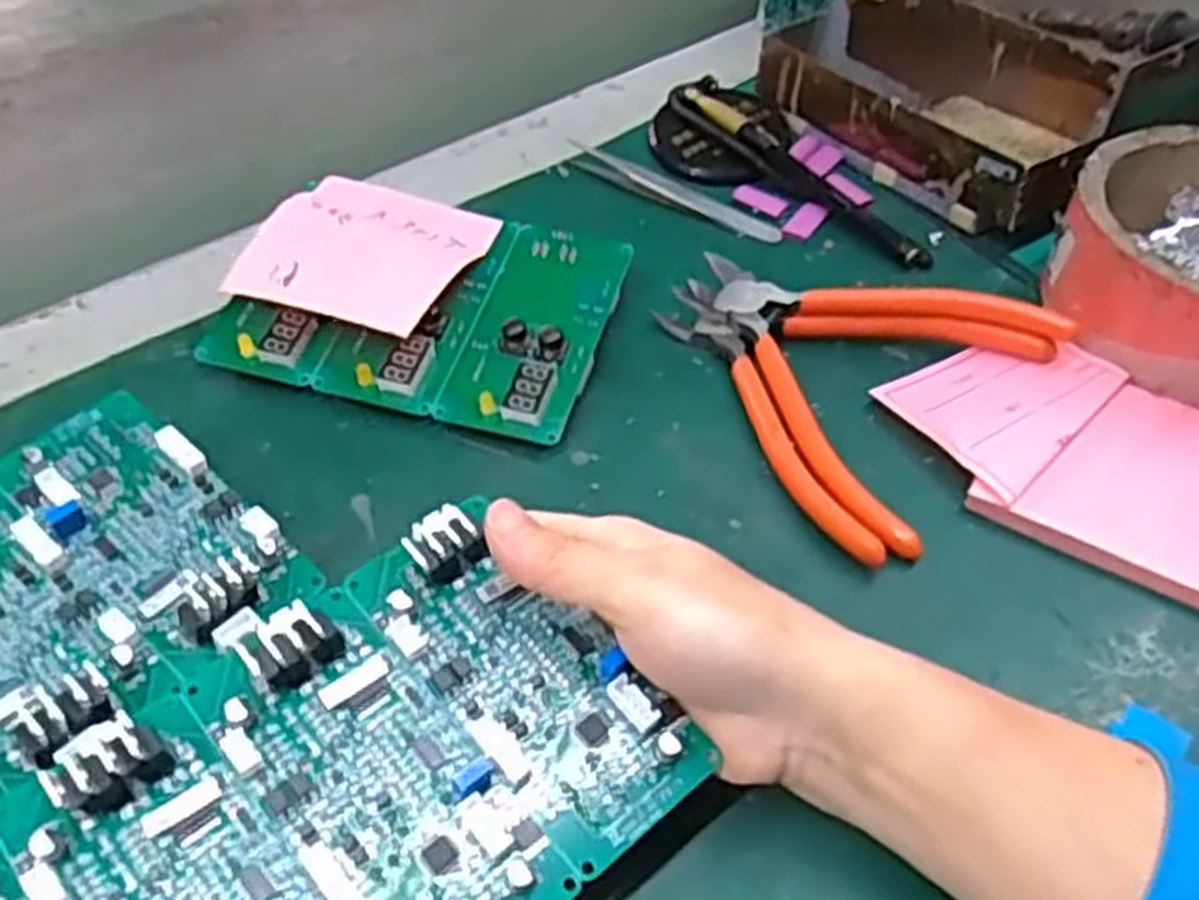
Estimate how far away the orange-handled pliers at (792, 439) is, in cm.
39.7
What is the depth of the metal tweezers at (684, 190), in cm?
49.3
